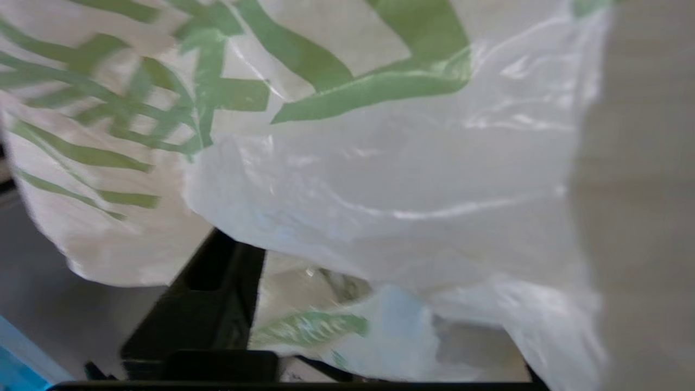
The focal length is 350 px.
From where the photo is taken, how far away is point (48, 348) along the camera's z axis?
2.361 feet

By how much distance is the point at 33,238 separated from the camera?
0.678 metres

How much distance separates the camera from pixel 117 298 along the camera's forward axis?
80.0 cm

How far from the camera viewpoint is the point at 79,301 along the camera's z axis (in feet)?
2.451

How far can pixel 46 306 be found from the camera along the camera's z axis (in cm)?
70.6

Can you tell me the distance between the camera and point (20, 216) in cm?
69.0

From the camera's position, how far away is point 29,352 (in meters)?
0.704

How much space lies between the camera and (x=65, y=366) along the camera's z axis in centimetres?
74.8

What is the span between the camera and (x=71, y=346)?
749 mm
